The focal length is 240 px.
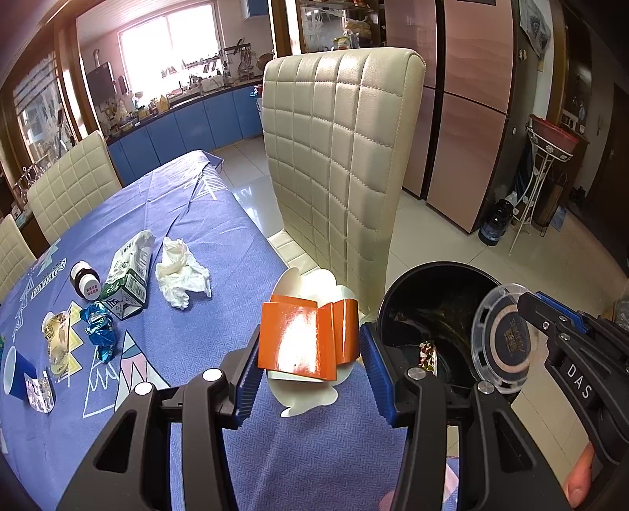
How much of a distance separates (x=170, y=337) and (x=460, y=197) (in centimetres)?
150.9

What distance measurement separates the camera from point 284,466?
4.70 inches

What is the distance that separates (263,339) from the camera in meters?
0.095

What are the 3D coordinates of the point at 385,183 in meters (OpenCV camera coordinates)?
(0.089, -0.105, 0.282)

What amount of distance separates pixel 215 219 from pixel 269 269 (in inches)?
4.99

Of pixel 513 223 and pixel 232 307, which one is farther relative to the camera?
pixel 513 223

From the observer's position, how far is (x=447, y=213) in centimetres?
136.3

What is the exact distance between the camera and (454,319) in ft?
1.191

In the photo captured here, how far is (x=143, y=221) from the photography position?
1.079ft

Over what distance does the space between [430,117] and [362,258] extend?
124.1cm

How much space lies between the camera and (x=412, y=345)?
0.449m

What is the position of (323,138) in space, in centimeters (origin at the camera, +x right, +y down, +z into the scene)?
(1.5, -21.2, 35.8)

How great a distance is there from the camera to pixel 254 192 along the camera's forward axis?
1846 millimetres

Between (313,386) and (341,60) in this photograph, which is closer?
(313,386)

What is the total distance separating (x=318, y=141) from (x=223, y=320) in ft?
1.066

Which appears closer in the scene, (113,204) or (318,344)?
(318,344)

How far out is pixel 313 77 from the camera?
30.9 centimetres
